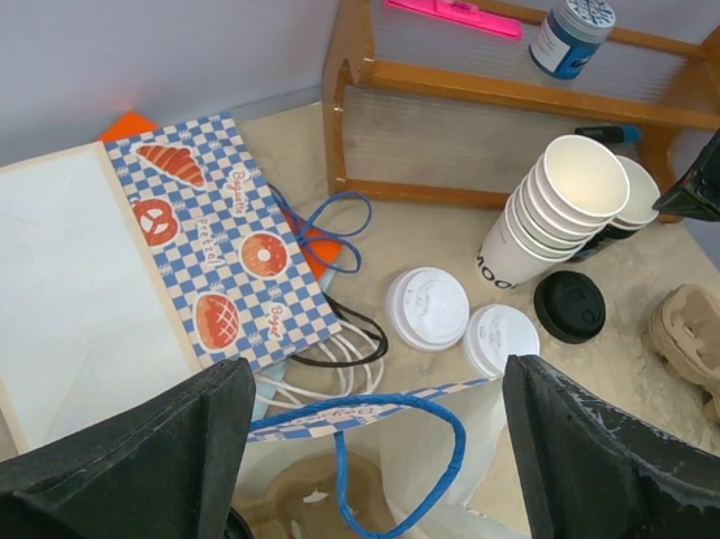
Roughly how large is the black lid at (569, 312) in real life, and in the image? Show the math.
Physical size ≈ 8.5 cm
Endpoints: (569, 272), (569, 343)
Size in the image = 343 - 272 = 71 px
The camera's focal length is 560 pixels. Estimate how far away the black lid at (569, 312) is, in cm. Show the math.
Depth = focal length · physical size / size in the image = 560 · 8.5 / 71 = 67.0 cm
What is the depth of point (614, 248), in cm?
74.4
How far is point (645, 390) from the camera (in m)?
0.662
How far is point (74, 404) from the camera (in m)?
0.457
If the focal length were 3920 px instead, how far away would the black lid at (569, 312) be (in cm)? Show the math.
Depth = focal length · physical size / size in the image = 3920 · 8.5 / 71 = 469.3 cm
